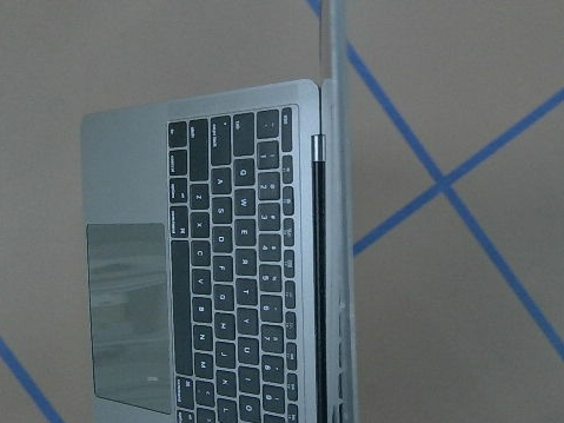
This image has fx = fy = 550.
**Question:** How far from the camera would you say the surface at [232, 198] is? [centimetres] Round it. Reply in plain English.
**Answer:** The surface at [232, 198] appears at a camera distance of 33 cm.

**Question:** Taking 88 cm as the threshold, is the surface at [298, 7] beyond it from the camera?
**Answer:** Nope.

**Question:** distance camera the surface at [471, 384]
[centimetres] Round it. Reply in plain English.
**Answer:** From the look of it, the surface at [471, 384] is 50 cm from the camera.

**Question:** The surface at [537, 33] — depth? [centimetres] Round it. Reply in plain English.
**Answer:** From the lens, the surface at [537, 33] is about 52 cm away.

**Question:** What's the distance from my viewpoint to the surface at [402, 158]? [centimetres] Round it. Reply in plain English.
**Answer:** The camera sees the surface at [402, 158] at a depth of 51 cm.

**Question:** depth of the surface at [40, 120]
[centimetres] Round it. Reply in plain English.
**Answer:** The depth of the surface at [40, 120] is 50 cm.

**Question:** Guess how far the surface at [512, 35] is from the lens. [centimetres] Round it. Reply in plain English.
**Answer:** The camera sees the surface at [512, 35] at a depth of 51 cm.

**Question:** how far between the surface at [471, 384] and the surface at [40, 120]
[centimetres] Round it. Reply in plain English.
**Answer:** Going straight from the surface at [471, 384] to the surface at [40, 120] covers 46 cm.

